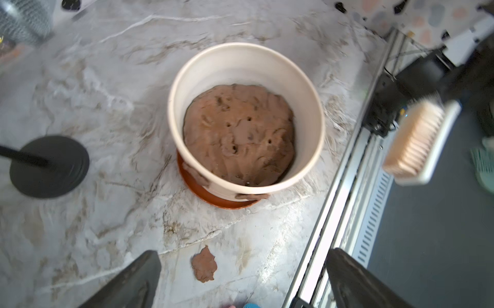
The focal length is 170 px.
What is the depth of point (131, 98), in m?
0.38
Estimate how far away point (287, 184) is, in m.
0.20
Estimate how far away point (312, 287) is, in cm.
33.0
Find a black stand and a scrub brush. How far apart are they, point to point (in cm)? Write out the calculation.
Black stand: at (50, 165), depth ~ 30.5 cm
Scrub brush: at (426, 124), depth ~ 18.6 cm
Gap in the image plane ~ 53.9 cm
Depth gap = 30.5 - 18.6 = 11.9 cm
Straight-line distance = sqrt(gap in the image plane**2 + depth gap**2) = sqrt(53.9**2 + 11.9**2) = 55.2 cm
